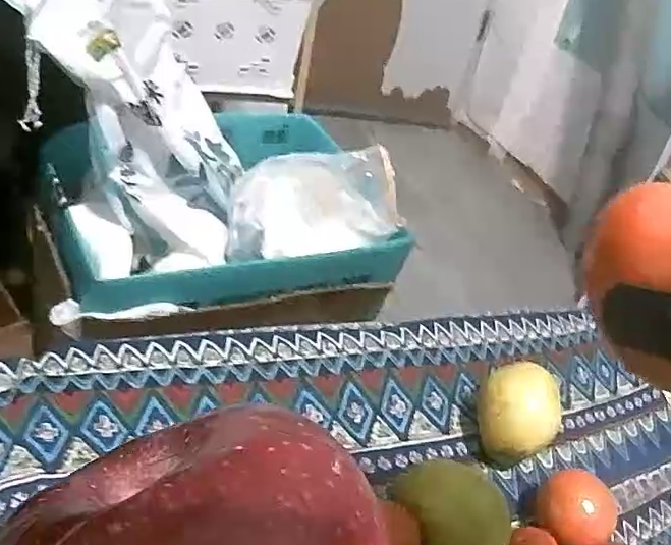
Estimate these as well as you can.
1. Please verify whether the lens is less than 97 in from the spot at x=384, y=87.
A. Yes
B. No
A
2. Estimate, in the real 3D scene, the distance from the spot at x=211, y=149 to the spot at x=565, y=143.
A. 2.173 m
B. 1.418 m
B
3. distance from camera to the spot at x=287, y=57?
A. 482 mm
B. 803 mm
B
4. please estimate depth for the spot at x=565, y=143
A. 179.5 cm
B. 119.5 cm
A
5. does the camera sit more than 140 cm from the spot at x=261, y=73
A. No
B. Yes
A
